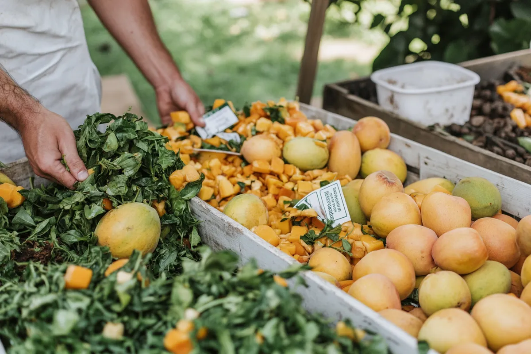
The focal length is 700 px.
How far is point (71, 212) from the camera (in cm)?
95.8
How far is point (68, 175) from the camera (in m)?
0.95
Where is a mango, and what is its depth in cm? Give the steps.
Location: (129, 229)
Opposite edges: (96, 236), (159, 223)
Size in pixels = sqrt((159 - 96)^2 + (236 - 223)^2) = 64 px
Actual size ≈ 8.5 cm
Depth = focal length * actual size / size in pixels = 700 * 8.5 / 64 = 93.0 cm
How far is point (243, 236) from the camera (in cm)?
93.3
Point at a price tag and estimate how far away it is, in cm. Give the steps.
Location: (328, 203)
Opposite edges: (309, 193), (350, 215)
Size in pixels = sqrt((350 - 309)^2 + (215 - 193)^2) = 47 px
Actual size ≈ 6.9 cm
Depth = focal length * actual size / size in pixels = 700 * 6.9 / 47 = 102.8 cm
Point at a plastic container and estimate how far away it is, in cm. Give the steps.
Location: (427, 92)
Opposite edges: (376, 86), (472, 96)
Size in pixels = sqrt((472 - 376)^2 + (96 - 86)^2) = 97 px
Actual size ≈ 19.1 cm
Depth = focal length * actual size / size in pixels = 700 * 19.1 / 97 = 137.8 cm
